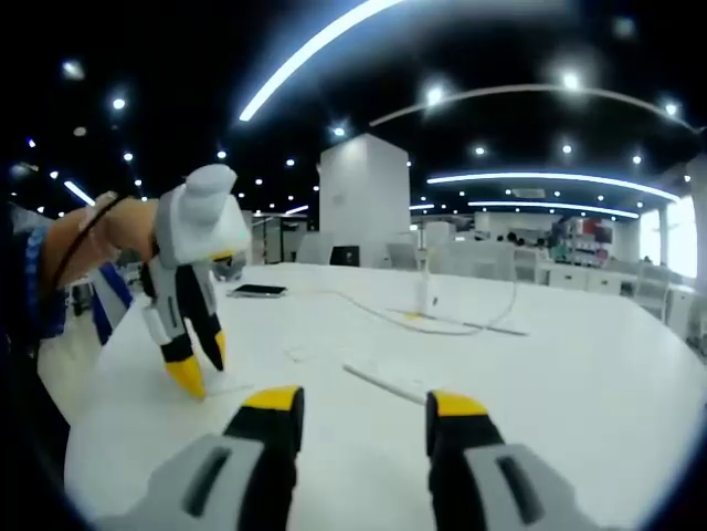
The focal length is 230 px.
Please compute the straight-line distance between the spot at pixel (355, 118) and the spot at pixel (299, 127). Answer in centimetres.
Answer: I'd say 82.5 cm.
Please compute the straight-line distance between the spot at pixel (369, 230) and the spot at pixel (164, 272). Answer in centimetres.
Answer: I'd say 314.6 cm.
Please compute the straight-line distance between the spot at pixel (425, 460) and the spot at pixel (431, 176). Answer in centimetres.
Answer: I'd say 524.9 cm.
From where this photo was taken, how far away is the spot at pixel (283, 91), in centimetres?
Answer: Its depth is about 195.6 cm.
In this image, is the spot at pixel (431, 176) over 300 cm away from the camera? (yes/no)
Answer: yes
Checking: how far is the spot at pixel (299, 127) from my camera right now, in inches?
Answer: Its depth is about 110.6 in.
